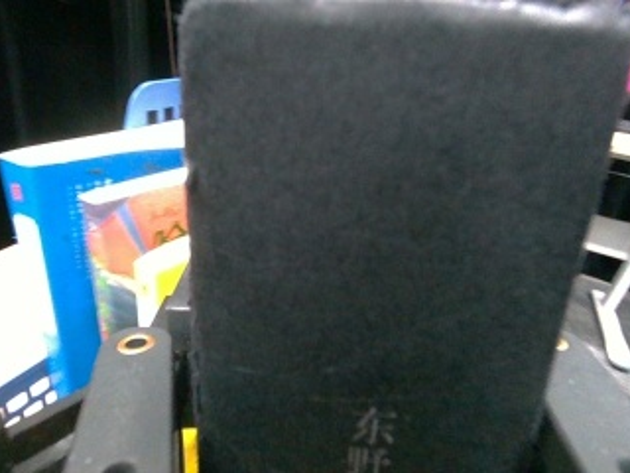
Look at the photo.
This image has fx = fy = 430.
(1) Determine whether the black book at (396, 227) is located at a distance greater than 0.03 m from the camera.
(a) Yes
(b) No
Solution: a
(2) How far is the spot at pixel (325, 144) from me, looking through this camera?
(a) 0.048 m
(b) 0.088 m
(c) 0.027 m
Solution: a
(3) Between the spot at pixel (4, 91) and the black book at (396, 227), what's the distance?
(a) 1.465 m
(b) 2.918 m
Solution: a
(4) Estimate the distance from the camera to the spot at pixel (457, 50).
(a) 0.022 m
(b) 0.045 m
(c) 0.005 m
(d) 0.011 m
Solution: b
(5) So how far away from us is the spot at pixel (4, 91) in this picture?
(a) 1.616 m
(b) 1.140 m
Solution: b
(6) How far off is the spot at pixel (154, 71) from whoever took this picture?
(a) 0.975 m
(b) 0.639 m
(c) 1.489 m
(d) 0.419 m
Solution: c
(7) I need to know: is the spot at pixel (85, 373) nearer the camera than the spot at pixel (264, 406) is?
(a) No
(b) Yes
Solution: a
